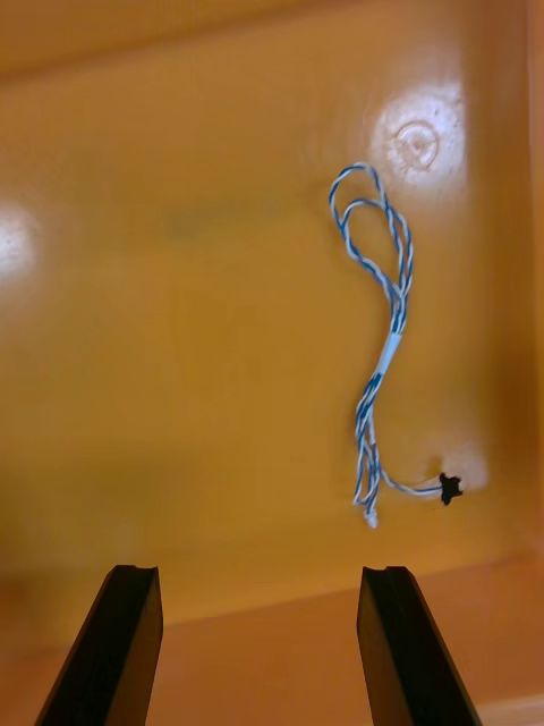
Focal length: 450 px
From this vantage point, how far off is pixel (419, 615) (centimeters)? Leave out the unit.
8.7
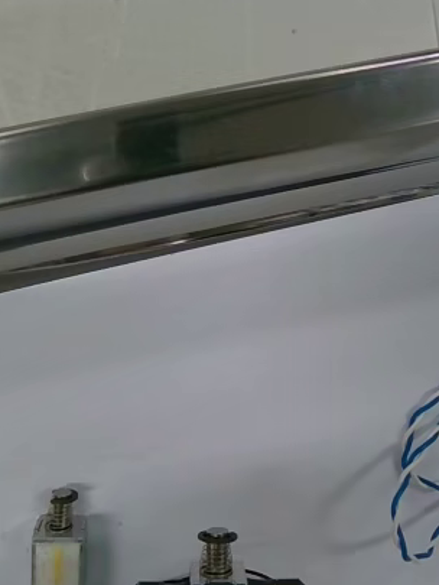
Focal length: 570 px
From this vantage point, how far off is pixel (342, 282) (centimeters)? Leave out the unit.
13.0
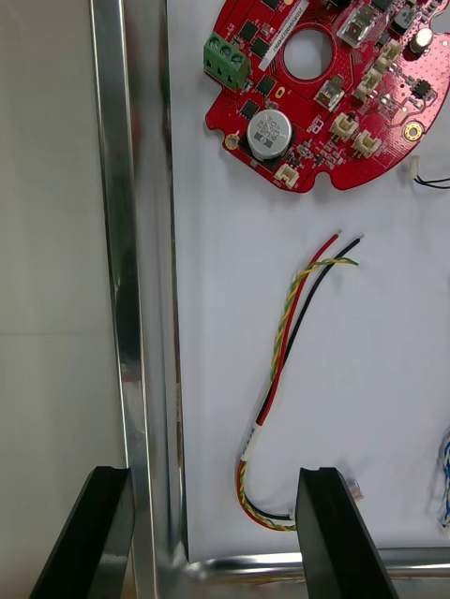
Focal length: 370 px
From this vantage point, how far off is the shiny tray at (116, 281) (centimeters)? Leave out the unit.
13.7
